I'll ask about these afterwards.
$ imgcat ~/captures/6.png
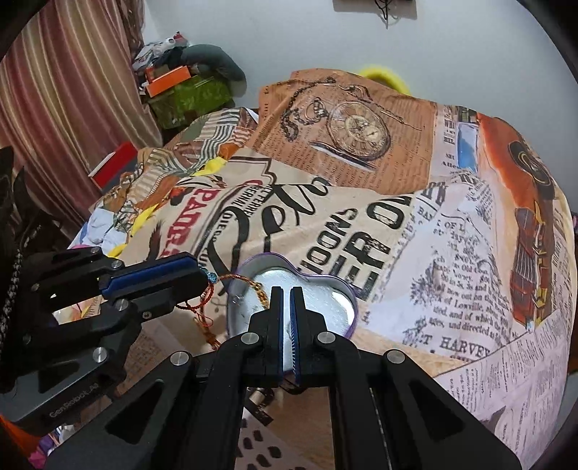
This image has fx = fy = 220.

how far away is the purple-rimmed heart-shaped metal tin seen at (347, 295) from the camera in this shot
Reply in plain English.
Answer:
0.158 m or so.
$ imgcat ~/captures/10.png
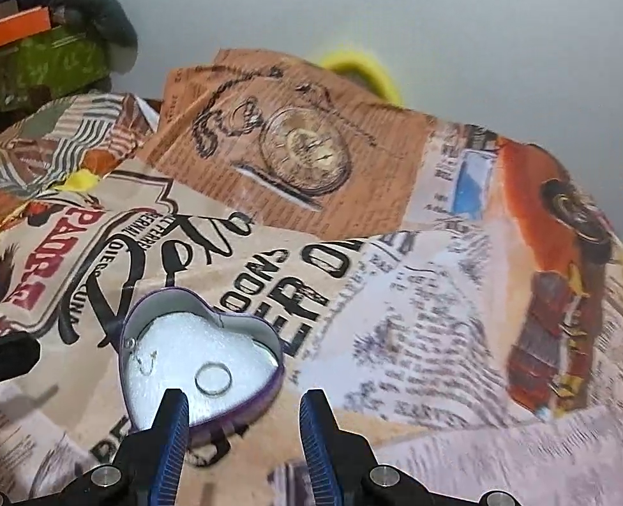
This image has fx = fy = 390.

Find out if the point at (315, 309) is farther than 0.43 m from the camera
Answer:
Nope.
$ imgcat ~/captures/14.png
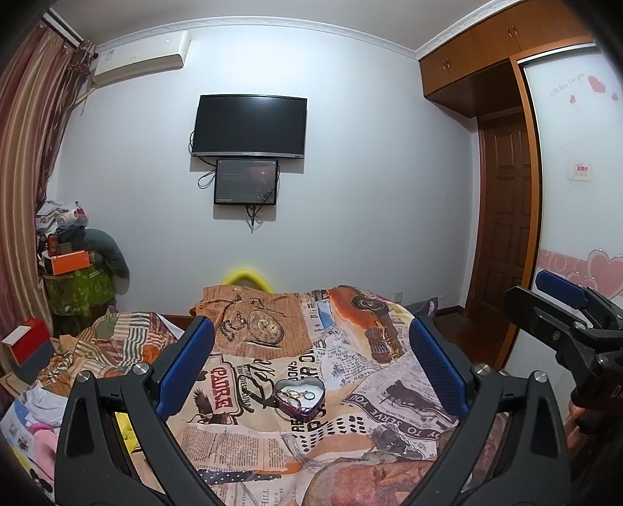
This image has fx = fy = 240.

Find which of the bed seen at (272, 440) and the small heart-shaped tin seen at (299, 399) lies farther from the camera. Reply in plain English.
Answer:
Probably the small heart-shaped tin.
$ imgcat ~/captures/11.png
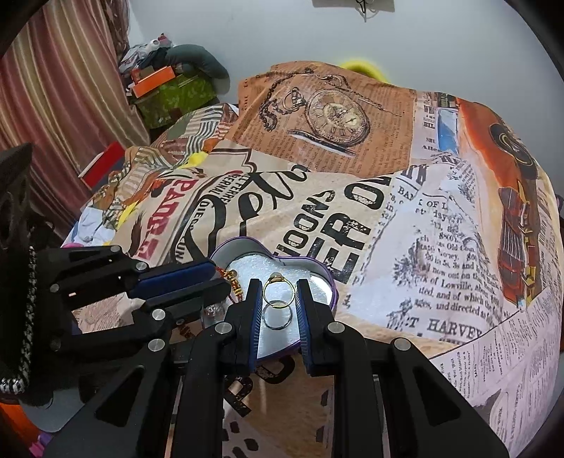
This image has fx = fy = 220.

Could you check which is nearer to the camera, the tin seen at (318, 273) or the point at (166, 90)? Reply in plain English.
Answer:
The tin seen at (318, 273), it seems.
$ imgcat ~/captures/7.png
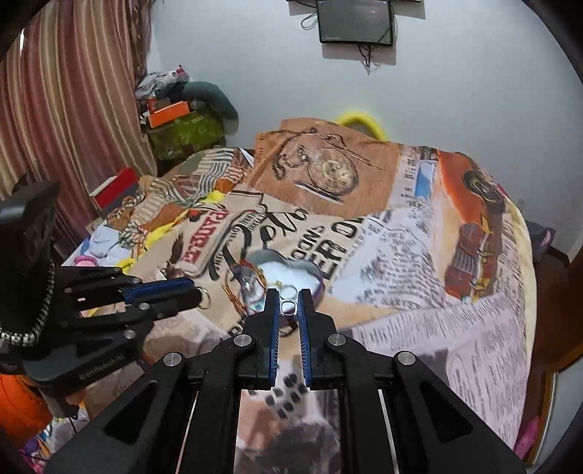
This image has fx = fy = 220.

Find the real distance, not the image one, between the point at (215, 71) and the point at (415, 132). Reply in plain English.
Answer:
I'd say 1.429 m.
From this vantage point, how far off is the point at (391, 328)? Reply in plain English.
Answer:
I'd estimate 0.197 m.
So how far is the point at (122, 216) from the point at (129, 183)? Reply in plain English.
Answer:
Roughly 0.358 m.
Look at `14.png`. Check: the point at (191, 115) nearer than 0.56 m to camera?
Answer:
Nope.
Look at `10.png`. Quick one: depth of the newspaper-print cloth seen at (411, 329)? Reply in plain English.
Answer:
Maybe 0.284 m.
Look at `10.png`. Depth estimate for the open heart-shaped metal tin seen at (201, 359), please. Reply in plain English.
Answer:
Roughly 0.224 m.
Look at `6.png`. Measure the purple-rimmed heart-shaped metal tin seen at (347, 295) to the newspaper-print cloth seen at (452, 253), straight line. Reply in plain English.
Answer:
0.123 m
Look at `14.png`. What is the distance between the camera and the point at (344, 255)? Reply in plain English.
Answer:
Estimated at 1.713 m.
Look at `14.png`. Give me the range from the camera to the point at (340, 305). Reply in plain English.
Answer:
Somewhere near 0.948 m.
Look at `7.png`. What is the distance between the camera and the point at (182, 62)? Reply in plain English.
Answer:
It's about 1.286 m away.
